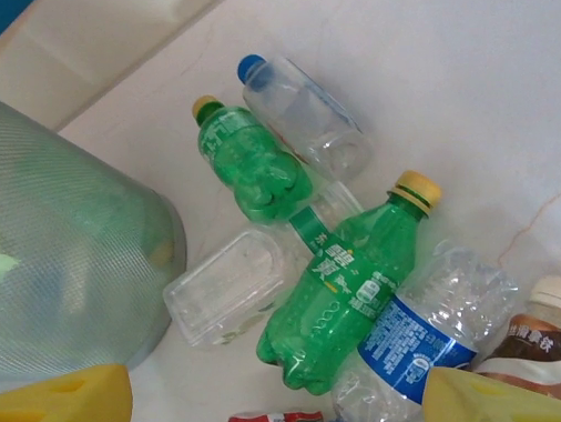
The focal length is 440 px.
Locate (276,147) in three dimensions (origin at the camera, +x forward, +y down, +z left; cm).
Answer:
(36.3, -5.2, 0.3)

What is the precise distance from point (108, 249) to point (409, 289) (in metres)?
0.234

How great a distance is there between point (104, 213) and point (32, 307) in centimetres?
9.0

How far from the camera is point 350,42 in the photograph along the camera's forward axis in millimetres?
411

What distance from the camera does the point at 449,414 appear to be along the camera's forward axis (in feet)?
0.264

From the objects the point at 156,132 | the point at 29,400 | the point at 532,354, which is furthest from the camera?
the point at 156,132

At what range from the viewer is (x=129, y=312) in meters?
0.370

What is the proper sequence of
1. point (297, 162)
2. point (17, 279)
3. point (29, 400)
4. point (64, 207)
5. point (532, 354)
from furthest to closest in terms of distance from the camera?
point (297, 162) → point (64, 207) → point (17, 279) → point (532, 354) → point (29, 400)

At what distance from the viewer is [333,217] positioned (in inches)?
12.28

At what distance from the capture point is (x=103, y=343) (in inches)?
14.38

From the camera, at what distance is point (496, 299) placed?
233 millimetres

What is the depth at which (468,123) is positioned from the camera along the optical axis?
32.4 cm

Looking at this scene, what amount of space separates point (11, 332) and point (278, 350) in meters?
0.187

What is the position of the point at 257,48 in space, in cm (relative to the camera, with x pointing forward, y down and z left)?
(47.9, -17.5, 2.5)

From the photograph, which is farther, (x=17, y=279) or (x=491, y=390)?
(x=17, y=279)

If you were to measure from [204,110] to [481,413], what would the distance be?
0.388 meters

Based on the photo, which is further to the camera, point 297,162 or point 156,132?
point 156,132

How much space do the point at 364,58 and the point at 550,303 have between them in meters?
0.257

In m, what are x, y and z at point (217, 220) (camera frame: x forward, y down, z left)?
(0.426, 0.010, 0.061)

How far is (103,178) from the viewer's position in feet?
1.225

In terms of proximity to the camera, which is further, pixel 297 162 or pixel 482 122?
pixel 297 162

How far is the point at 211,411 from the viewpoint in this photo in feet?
1.169

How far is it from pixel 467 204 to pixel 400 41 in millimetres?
162
